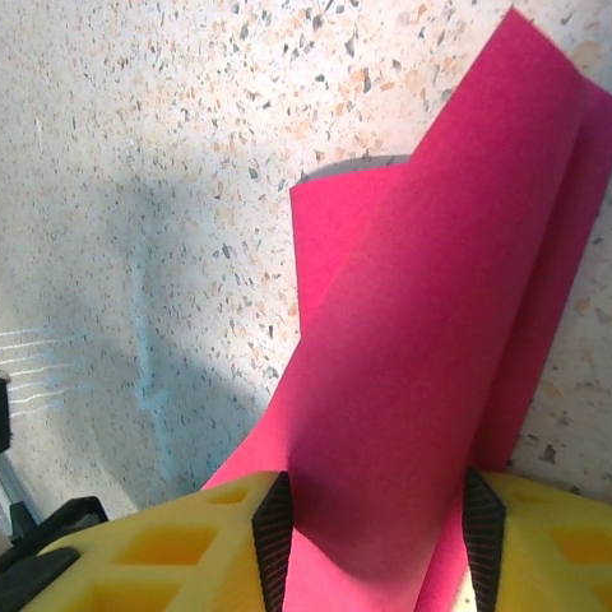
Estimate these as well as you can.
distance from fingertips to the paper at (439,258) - 0.048 m
